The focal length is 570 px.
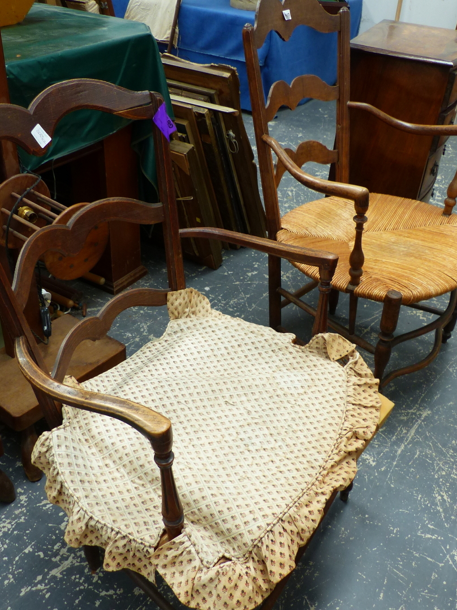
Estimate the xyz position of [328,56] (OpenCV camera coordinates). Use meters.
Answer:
(0.87, -2.16, 5.01)

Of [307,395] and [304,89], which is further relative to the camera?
[304,89]

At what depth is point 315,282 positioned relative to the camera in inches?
89.5

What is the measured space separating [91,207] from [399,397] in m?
1.37

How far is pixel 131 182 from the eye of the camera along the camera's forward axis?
2484 millimetres

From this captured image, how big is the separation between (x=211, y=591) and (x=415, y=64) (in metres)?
2.20

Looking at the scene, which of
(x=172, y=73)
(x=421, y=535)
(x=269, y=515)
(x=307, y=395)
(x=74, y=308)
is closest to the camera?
(x=269, y=515)

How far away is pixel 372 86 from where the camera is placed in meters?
2.53

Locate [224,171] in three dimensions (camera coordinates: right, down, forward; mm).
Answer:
(-19, -631, 2725)

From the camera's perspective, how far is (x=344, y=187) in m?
1.68

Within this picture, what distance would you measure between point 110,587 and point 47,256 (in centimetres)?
88

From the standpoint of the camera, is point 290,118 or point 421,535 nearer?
point 421,535

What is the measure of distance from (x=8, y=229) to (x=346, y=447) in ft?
2.90

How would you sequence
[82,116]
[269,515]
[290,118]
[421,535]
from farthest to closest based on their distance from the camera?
1. [290,118]
2. [82,116]
3. [421,535]
4. [269,515]

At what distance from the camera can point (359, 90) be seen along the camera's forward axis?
2571 millimetres

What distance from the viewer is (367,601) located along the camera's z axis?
1442mm

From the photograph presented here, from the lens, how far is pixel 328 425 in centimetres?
123

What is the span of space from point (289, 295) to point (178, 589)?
1331 mm

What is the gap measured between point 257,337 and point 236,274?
1295mm

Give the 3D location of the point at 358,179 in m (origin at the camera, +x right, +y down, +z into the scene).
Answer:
(0.61, -0.58, 2.67)

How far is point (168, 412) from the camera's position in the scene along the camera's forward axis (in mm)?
1254

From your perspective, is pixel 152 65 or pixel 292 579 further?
pixel 152 65

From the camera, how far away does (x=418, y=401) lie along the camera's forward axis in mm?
2080
